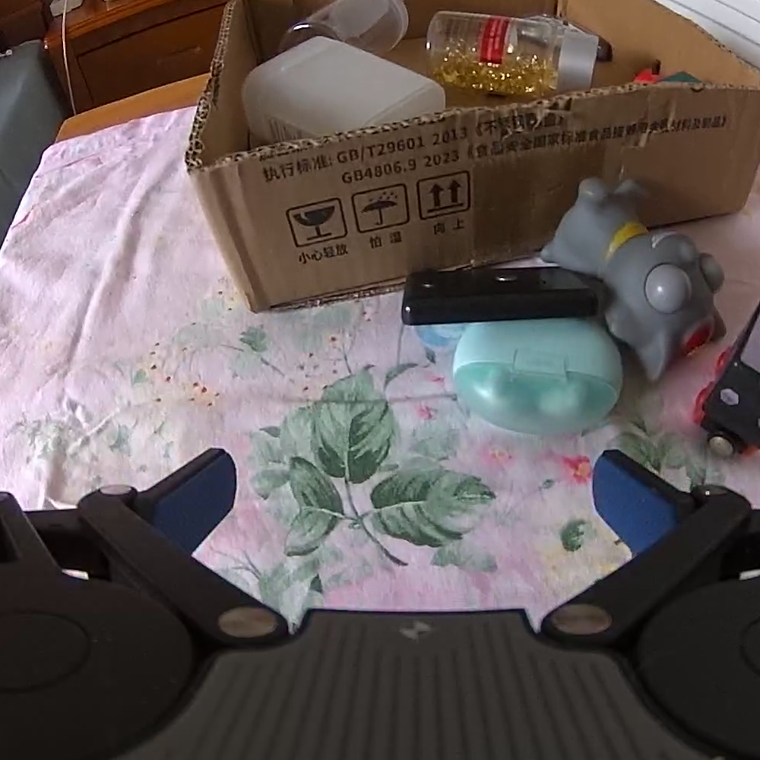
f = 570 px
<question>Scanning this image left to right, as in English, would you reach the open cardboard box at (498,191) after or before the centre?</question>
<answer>after</answer>
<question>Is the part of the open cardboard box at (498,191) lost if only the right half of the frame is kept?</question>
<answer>no</answer>
